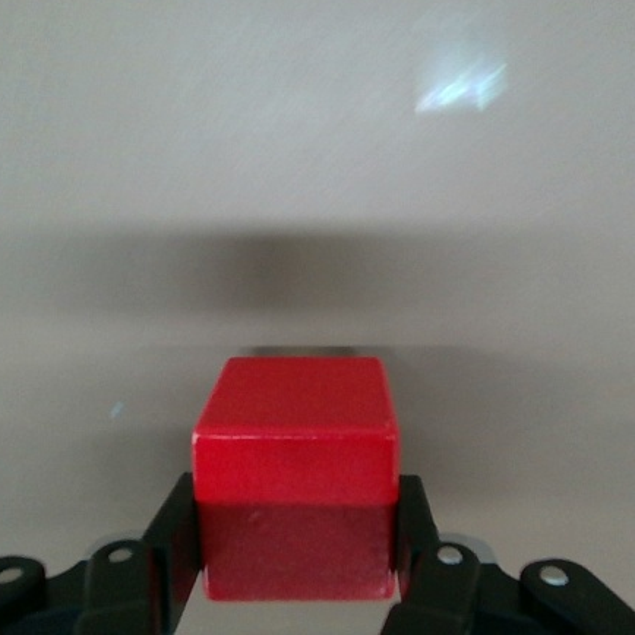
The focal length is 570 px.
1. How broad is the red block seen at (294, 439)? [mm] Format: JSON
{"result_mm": 49}
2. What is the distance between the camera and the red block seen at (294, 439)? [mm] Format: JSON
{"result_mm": 134}
